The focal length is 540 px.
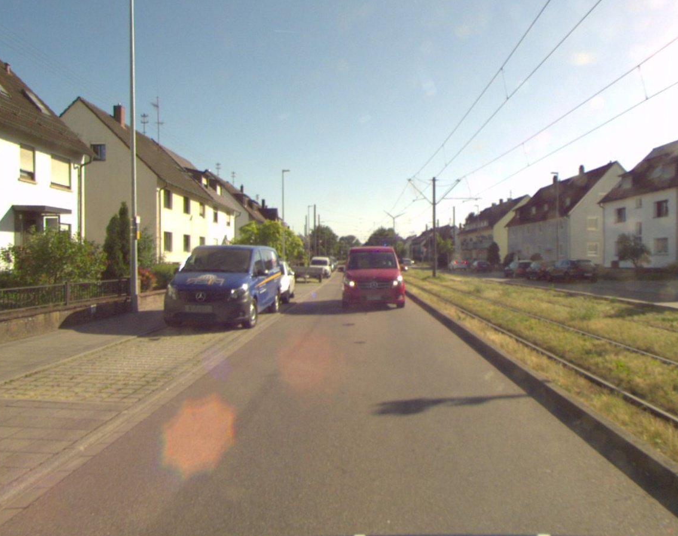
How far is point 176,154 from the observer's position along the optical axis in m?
49.0

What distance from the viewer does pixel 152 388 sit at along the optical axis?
23.6ft

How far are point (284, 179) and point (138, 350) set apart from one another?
1391 inches

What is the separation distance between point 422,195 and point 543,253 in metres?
32.9

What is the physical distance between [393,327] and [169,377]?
6393mm

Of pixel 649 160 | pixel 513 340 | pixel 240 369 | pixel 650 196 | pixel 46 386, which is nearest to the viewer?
pixel 46 386

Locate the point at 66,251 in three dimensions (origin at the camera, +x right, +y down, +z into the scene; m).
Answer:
(-6.29, -0.39, 12.91)

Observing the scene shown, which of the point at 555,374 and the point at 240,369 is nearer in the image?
the point at 555,374

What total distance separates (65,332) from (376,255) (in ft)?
32.5

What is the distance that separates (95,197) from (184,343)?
25.9 m

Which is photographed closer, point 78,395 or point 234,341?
point 78,395

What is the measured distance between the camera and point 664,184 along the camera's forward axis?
3982 centimetres

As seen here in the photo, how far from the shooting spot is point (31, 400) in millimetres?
6548

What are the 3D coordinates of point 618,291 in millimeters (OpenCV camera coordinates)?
(14369, 1172, 27315)

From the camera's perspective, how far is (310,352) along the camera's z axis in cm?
957

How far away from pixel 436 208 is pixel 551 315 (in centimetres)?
2452

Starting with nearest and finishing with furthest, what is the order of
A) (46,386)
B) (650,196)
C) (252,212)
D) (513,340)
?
(46,386), (513,340), (650,196), (252,212)

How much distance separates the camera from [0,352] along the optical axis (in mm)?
9401

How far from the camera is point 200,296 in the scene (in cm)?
1134

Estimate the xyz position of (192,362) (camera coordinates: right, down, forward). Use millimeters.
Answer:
(-2320, 1519, 8848)

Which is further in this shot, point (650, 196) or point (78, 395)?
point (650, 196)

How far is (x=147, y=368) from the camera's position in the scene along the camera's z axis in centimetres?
844

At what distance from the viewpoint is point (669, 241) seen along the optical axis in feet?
129
